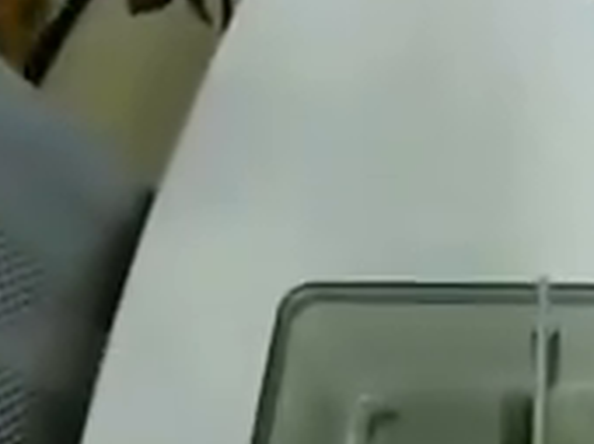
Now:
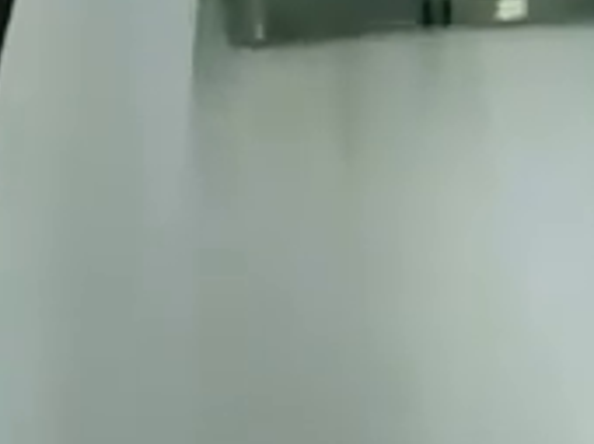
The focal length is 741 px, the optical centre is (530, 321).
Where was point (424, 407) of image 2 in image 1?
out of view
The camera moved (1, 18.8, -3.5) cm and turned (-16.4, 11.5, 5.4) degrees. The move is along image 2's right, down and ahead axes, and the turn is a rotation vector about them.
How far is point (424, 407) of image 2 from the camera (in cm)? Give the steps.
In image 1: out of view, so can't triangulate
Depth ~ 16.6 cm
